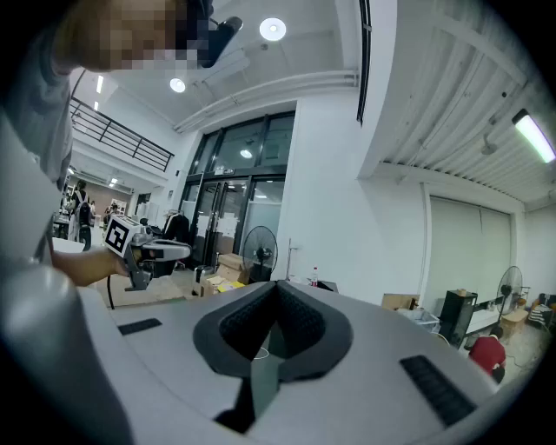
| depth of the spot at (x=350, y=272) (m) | 1.65 |
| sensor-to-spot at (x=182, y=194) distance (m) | 3.79 |
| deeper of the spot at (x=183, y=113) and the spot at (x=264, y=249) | spot at (x=183, y=113) |
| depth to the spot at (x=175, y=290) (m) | 1.91 |
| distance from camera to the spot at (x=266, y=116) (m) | 3.15 |
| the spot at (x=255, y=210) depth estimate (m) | 2.74 |
